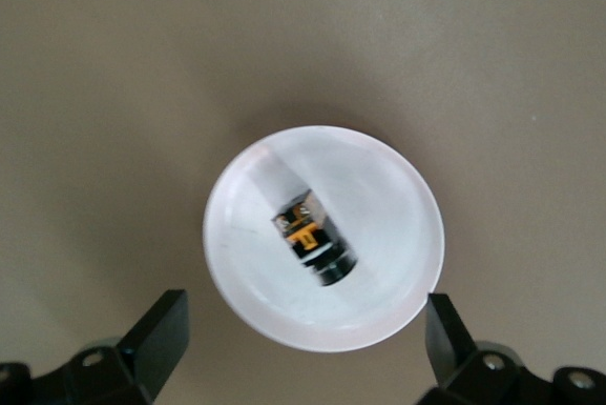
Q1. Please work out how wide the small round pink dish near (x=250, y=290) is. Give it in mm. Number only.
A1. 184

